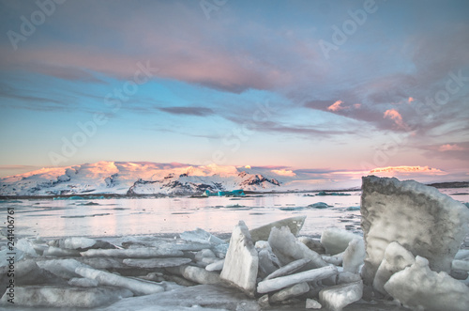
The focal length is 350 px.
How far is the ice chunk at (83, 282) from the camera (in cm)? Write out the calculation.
Edge pixels: (68, 282), (98, 283)
Actual size ≈ 28.5 cm
Apparent size = √((98 − 68)² + (283 − 282)²) = 30 px
Depth = focal length × actual size ÷ apparent size = 350 × 28.5 ÷ 30 = 332.5 cm
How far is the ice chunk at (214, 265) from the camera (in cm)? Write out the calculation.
Edge pixels: (205, 267), (223, 264)
Actual size ≈ 20.0 cm
Apparent size = √((223 − 205)² + (267 − 264)²) = 18 px
Depth = focal length × actual size ÷ apparent size = 350 × 20.0 ÷ 18 = 388.9 cm
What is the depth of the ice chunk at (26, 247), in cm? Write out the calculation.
Edge pixels: (16, 242), (37, 255)
Actual size ≈ 37.0 cm
Apparent size = √((37 − 16)² + (255 − 242)²) = 25 px
Depth = focal length × actual size ÷ apparent size = 350 × 37.0 ÷ 25 = 518.0 cm
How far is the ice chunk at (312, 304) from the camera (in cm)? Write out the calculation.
Edge pixels: (305, 304), (321, 305)
Actual size ≈ 13.0 cm
Apparent size = √((321 − 305)² + (305 − 304)²) = 16 px
Depth = focal length × actual size ÷ apparent size = 350 × 13.0 ÷ 16 = 284.4 cm
